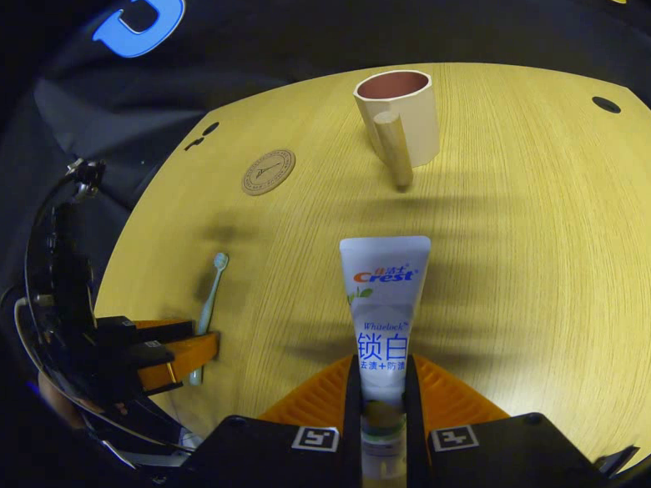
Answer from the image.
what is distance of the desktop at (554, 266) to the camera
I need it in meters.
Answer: ~0.163 m.
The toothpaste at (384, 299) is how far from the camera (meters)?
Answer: ~0.126 m.
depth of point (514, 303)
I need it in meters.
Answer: ~0.168 m.
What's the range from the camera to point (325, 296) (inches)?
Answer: ~9.5 in.
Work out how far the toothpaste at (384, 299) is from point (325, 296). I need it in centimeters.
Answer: ~12.1 cm.
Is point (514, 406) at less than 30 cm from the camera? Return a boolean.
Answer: True
